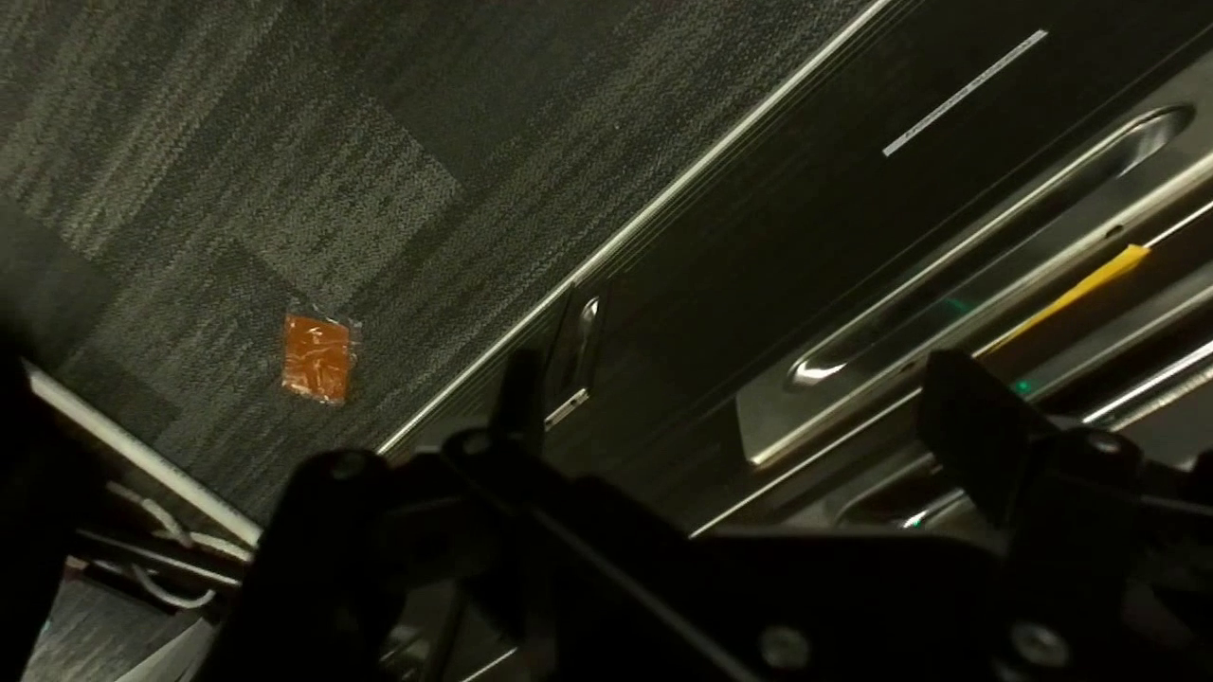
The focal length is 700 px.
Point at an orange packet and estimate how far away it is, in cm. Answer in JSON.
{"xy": [317, 360], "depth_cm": 115.7}
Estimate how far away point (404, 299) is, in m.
1.097
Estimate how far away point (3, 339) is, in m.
1.175
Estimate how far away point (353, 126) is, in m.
0.973
